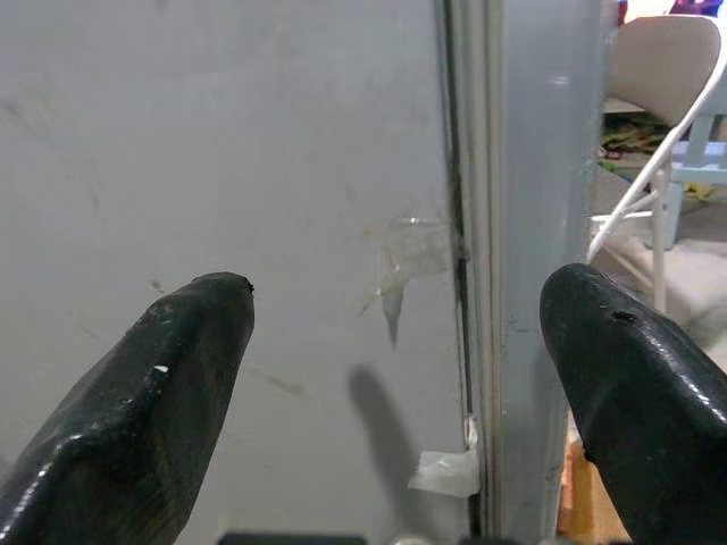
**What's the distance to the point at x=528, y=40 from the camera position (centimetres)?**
11.9 cm

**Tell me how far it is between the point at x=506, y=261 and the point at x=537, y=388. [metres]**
0.063 m

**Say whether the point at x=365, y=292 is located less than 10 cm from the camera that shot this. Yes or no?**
no

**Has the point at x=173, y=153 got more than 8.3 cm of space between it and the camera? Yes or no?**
yes

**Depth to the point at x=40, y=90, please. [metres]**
0.164 m

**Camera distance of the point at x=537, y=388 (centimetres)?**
18.7 cm

